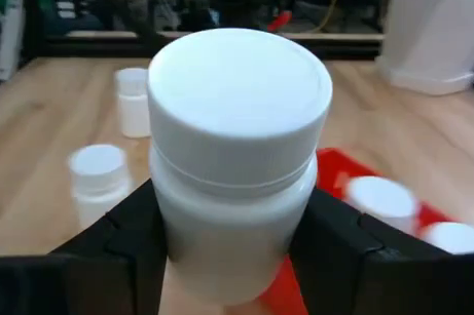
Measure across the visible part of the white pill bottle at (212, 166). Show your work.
Physical span ≈ 3.5 cm
Endpoints: (150, 166), (316, 166)
Apparent span = 316 - 150 = 166 px
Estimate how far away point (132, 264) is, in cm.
6.1
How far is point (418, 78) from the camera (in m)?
0.48
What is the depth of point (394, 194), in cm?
18.7
